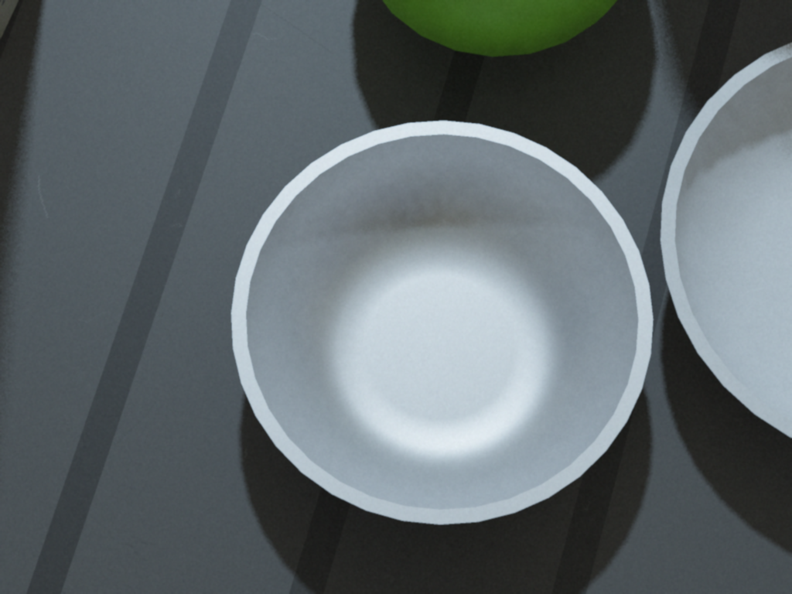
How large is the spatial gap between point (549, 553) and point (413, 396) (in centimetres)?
4.4

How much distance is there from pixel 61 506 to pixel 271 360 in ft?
0.183

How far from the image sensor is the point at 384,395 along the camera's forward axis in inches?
17.23

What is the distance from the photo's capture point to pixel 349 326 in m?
0.442

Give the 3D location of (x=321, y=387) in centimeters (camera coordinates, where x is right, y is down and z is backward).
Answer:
(-1.6, 2.0, -43.6)

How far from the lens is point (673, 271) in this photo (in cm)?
42.3

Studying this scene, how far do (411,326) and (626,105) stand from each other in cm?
7.3

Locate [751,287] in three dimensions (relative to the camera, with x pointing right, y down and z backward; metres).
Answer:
(0.078, -0.002, -0.445)

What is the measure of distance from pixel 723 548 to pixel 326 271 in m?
0.104

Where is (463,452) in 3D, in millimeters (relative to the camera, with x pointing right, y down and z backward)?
(14, 33, -433)

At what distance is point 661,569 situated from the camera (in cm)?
43.0

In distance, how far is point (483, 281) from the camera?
1.462 ft

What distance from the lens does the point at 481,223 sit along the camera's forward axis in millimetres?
446

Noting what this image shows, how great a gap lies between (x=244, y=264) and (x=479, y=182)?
0.184ft

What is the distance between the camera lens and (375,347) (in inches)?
17.36

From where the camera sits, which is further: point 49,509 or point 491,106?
point 491,106

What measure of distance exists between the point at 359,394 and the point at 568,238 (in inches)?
2.22

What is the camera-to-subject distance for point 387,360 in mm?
440

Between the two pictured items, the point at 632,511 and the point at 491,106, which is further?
the point at 491,106

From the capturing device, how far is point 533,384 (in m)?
0.438
